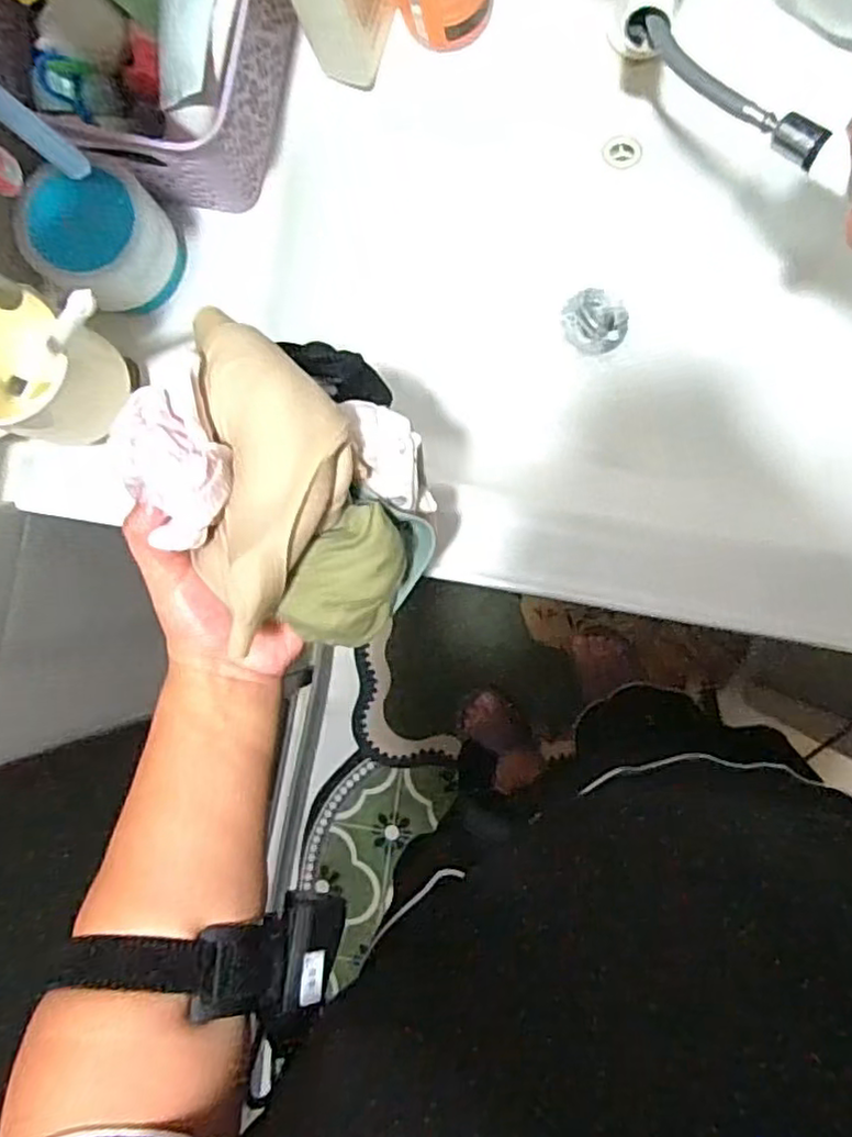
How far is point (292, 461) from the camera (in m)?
0.305
